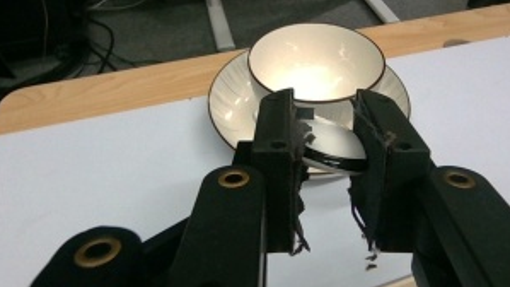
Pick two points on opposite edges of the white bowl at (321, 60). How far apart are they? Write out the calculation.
Real size ≈ 11.4 cm
Opposite edges: (248, 63), (384, 63)
Size in pixels = 384 - 248 = 136 px
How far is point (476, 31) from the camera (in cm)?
51.6
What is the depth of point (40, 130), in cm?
34.4
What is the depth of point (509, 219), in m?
0.06
